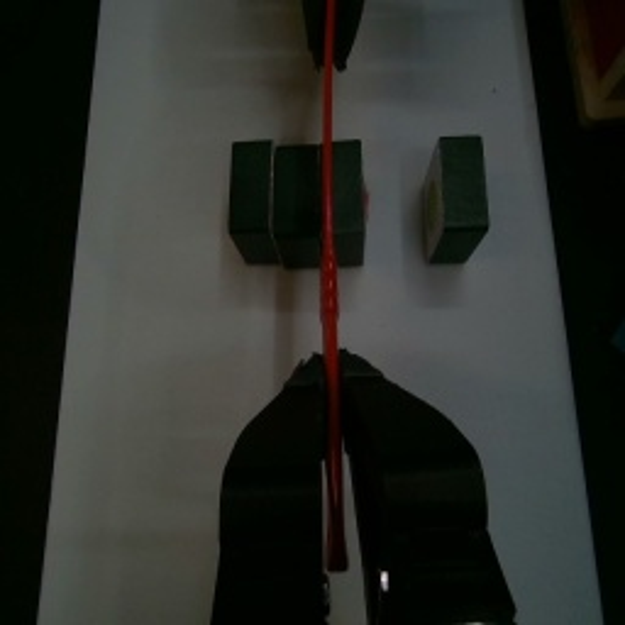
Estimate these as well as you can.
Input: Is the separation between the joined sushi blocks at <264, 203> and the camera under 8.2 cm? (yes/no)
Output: No
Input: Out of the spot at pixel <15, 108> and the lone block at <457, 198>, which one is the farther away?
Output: spot at pixel <15, 108>
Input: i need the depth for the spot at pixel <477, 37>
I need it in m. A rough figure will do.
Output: 0.23
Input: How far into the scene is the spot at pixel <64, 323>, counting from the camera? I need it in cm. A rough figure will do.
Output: 22
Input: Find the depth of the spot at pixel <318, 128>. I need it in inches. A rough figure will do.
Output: 9
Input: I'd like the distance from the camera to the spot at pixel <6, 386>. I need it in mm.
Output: 215
